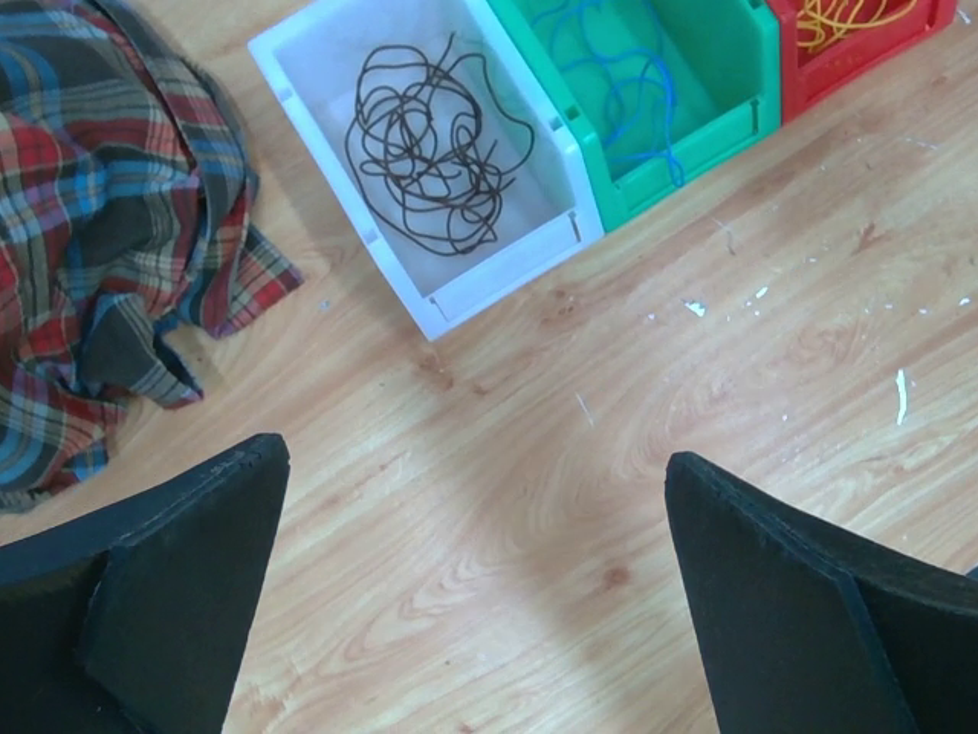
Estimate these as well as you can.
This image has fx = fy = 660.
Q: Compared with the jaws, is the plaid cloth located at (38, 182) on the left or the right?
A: Left
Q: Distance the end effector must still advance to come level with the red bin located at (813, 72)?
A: Roughly 29.0 cm
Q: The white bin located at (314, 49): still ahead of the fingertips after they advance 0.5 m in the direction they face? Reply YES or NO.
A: NO
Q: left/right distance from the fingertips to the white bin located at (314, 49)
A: 9.4 cm to the left
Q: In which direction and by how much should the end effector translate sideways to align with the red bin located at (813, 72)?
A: 18.6 cm to the right
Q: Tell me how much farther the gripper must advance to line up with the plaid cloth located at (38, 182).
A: Roughly 18.5 cm
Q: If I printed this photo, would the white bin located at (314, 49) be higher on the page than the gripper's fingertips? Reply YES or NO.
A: YES
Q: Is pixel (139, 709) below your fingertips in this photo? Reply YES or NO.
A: YES
